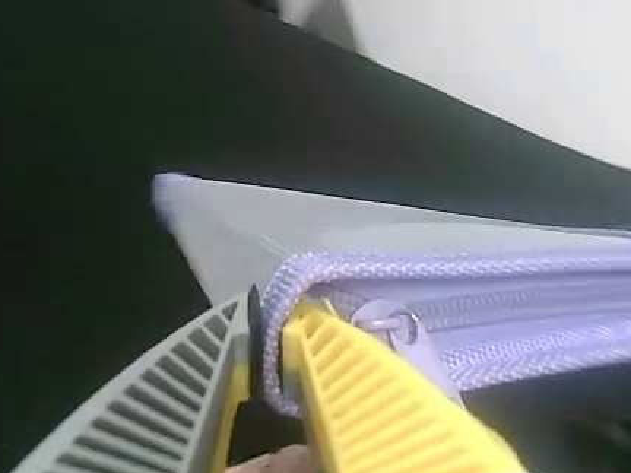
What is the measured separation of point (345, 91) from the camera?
1.587 ft

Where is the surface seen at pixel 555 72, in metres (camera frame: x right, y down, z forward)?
(0.306, -0.209, 0.826)

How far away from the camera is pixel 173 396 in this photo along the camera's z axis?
0.10 meters

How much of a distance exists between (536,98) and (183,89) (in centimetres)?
59.8

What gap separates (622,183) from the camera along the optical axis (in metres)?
0.68

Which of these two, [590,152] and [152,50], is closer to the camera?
[152,50]

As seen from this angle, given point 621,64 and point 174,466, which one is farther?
point 621,64

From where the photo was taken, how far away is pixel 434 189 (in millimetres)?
475

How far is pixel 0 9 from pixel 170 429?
32.0 cm

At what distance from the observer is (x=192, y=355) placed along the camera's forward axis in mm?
114

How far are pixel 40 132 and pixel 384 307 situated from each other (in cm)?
22.9

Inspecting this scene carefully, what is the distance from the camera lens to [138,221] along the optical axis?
31.4 cm

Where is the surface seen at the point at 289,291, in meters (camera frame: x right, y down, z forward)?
(-0.005, 0.011, 0.133)

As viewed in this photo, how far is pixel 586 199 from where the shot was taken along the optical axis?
1.994 ft

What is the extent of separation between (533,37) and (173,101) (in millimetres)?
644

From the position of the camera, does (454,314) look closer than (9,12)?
Yes

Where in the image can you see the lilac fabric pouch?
[544, 300]

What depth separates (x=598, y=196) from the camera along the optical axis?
625 mm
